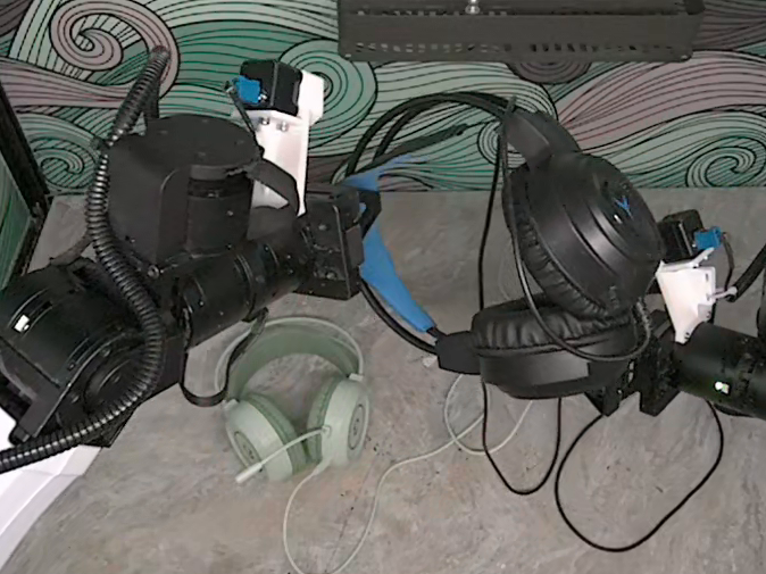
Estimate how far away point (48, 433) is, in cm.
37.6
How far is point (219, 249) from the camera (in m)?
0.426
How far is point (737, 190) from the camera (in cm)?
127.8
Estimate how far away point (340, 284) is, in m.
0.513
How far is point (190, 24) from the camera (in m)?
1.072
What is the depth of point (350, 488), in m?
0.946
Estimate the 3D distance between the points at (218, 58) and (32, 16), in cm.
23.9
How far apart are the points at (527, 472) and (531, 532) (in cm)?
7.2
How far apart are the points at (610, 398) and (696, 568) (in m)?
0.382
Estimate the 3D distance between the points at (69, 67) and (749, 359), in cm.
93.9
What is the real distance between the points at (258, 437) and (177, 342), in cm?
49.4
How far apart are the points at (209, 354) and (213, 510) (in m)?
0.206
